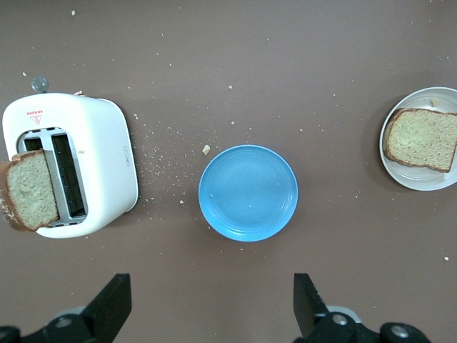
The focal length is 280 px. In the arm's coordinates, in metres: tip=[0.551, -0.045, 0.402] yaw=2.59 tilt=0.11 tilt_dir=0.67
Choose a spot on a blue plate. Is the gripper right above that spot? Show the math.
Blue plate: at (248, 189)
Spot straight below the gripper: (233, 167)
Gap right in the picture ≈ 0.029 m
Gap up in the picture ≈ -0.045 m
Picture right, in the arm's axes = (cos(yaw), sin(yaw)) = (cos(2.59), sin(2.59)) = (-0.852, 0.524)
Picture up, in the arm's axes = (-sin(yaw), cos(yaw)) = (-0.524, -0.852)
Move = gap right · picture right + gap up · picture up = 0.029 · (-0.852, 0.524) + (-0.045) · (-0.524, -0.852) = (-0.001, 0.054) m
New position = tip + move = (0.551, -0.045) + (-0.001, 0.054) = (0.550, 0.009) m
Distance to move = √((-0.001)² + 0.054²) = 0.054 m
Lined up (within 0.02 m)? 0.054 ≥ 0.02, so no
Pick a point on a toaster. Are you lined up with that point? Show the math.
Toaster: at (81, 131)
Spot straight below the gripper: (233, 167)
Gap right in the picture ≈ -0.215 m
Gap up in the picture ≈ 0.080 m
Picture right, in the arm's axes = (cos(yaw), sin(yaw)) = (cos(2.59), sin(2.59)) = (-0.852, 0.524)
Picture up, in the arm's axes = (-sin(yaw), cos(yaw)) = (-0.524, -0.852)
Move = gap right · picture right + gap up · picture up = -0.215 · (-0.852, 0.524) + 0.080 · (-0.524, -0.852) = (0.141, -0.181) m
New position = tip + move = (0.551, -0.045) + (0.141, -0.181) = (0.692, -0.226) m
Distance to move = √(0.141² + (-0.181)²) = 0.229 m
Lined up (within 0.02 m)? 0.229 ≥ 0.02, so no
